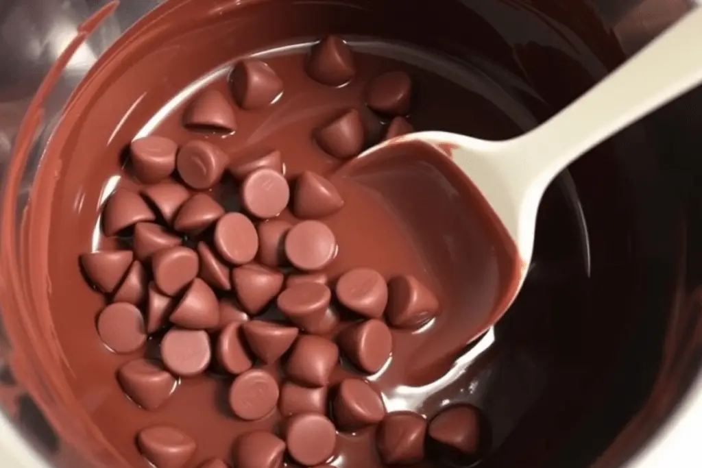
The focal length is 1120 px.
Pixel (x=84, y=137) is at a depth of 20.9 cm.
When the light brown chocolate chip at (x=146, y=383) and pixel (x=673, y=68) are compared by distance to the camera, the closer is pixel (x=673, y=68).
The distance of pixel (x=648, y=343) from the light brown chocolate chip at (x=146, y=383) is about 9.0 cm.
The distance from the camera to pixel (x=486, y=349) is 21.5 cm.
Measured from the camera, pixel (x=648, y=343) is 19.6 cm away.
